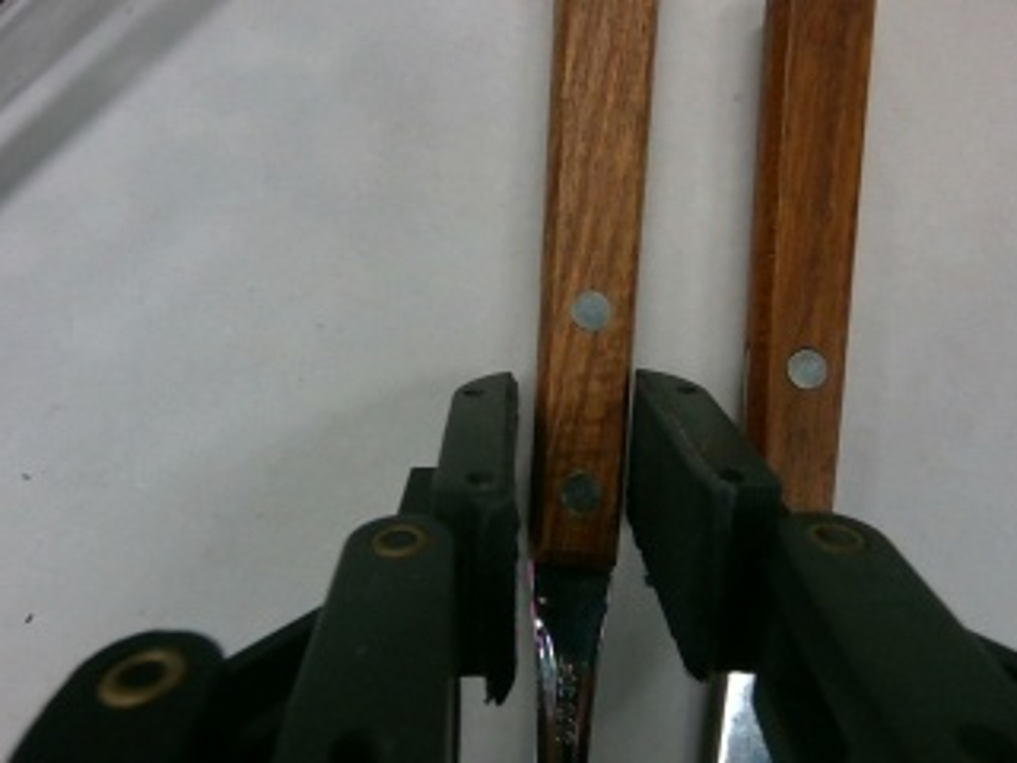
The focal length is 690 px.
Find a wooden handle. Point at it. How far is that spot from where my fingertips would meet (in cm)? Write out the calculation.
Where the fingertips would meet: at (576, 427), depth ≈ 11.4 cm
Wooden handle: at (589, 33), depth ≈ 9.1 cm
Ahead = object depth - fingertip depth = 9.1 - 11.4 = -2.3 cm
Right of the fingertips ≈ 0.0 cm
Down from the fingertips ≈ -5.4 cm
Straight-line distance = √(ahead² + right² + down²) = √((-2.3)² + 0.0² + (-5.4)²) = 5.9 cm
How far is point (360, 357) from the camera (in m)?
0.111
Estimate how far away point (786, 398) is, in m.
0.101
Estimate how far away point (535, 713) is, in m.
0.096
